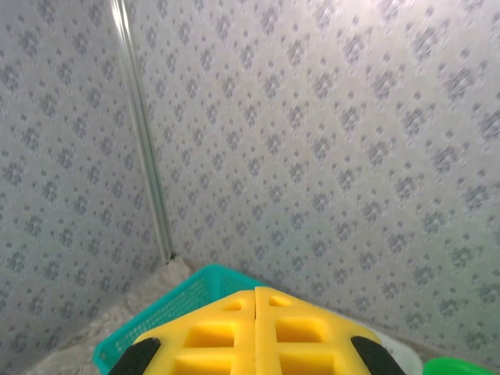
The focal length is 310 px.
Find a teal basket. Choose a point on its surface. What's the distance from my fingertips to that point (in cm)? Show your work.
Where the fingertips would meet: at (254, 303), depth: about 9.3 cm
Teal basket: at (216, 281), depth: about 81.1 cm
Ahead = object depth - fingertip depth = 81.1 - 9.3 = 71.8 cm
Right of the fingertips: about -9.4 cm
Down from the fingertips: about 21.4 cm
Straight-line distance = sqrt(ahead^2 + right^2 + down^2) = sqrt(71.8^2 + (-9.4)^2 + 21.4^2) = 75.5 cm
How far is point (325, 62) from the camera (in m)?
0.592
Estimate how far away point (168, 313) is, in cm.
72.1
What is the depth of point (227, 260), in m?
0.958
